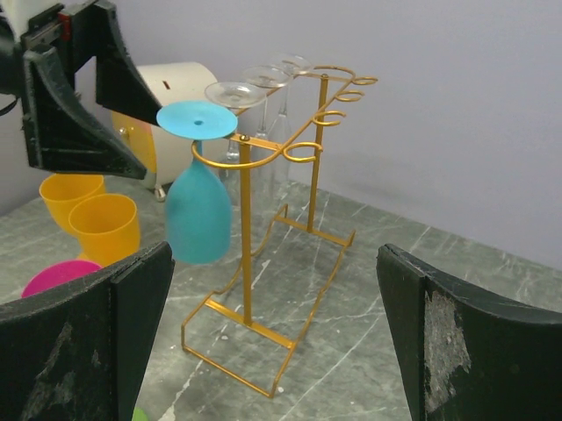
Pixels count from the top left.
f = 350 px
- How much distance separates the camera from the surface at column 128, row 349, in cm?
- 11.1 cm
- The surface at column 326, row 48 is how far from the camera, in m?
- 0.663 m
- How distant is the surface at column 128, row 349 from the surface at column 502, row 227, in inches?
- 30.9 in
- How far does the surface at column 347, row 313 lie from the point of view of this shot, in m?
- 0.575 m
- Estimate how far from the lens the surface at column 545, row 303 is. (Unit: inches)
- 25.2 in
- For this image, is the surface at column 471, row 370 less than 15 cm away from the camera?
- yes
